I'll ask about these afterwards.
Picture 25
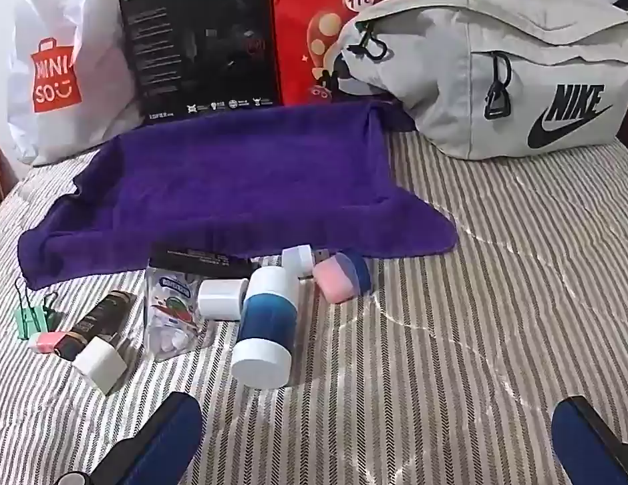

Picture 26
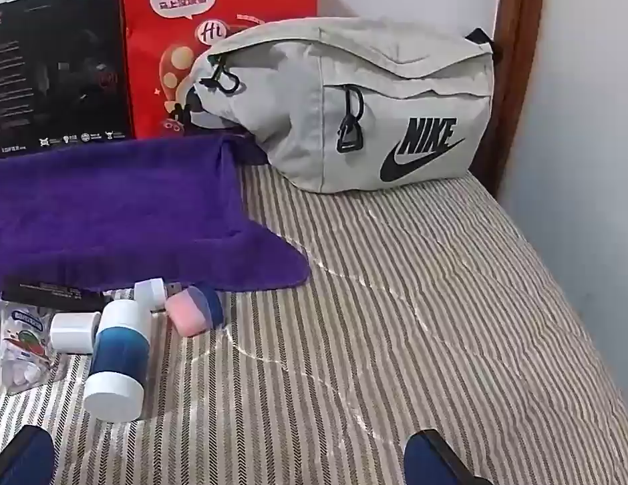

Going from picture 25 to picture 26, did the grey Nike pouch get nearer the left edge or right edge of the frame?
left edge
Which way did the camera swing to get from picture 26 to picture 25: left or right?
left
